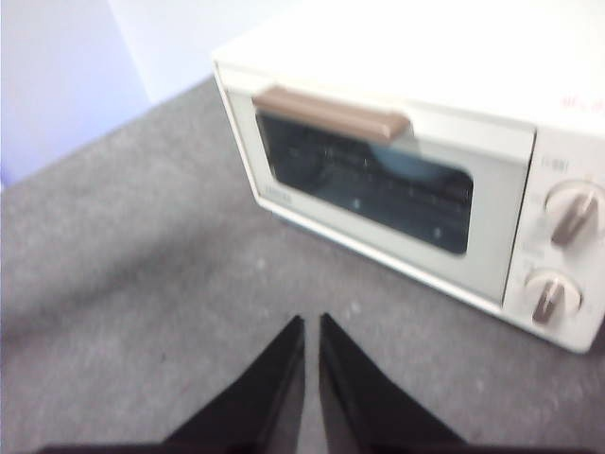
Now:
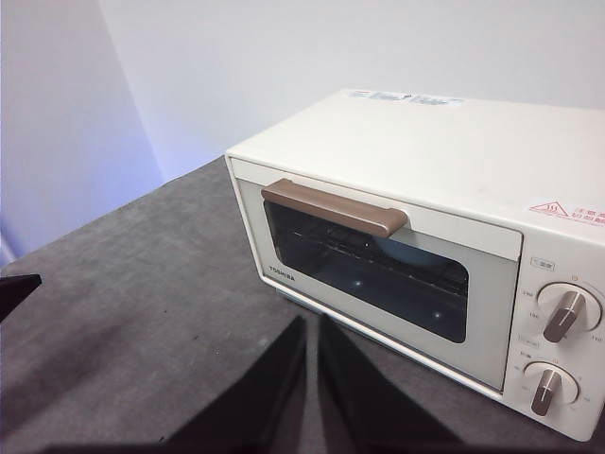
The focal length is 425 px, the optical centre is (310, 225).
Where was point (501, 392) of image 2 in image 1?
[501, 304]
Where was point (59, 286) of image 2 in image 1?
[51, 215]
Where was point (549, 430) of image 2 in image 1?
[548, 343]
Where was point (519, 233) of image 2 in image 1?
[531, 131]
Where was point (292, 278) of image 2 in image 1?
[289, 199]
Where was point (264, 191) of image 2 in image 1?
[255, 99]
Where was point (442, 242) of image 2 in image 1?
[447, 149]
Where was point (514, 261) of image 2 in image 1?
[524, 163]
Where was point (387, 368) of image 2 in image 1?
[385, 285]
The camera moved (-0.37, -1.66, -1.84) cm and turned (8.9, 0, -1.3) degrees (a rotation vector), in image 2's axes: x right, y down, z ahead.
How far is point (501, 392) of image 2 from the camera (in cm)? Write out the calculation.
In image 1: (501, 304)
Lens distortion: small
Without the rotation = (501, 304) rotated by (-8.9, 0, 1.3) degrees = (507, 380)
Disparity in y = 380 − 392 = -12 px
Pixels from centre = 380 − 225 = 155 px
Depth = (focal length × move down − pixels from centre × move ahead) / disparity = (425 × (-1.66) − 155 × (-1.84)) / (-12) = (-705.5 − (-285.2)) / (-12) = -420.3 / (-12) = 35.0 cm
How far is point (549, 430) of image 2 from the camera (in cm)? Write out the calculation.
In image 1: (548, 343)
Lens distortion: small
Without the rotation = (548, 343) rotated by (-8.9, 0, 1.3) degrees = (558, 424)
Disparity in x = 558 − 549 = 9 px, too small to triangulate
Depth ≈ 35.4 cm
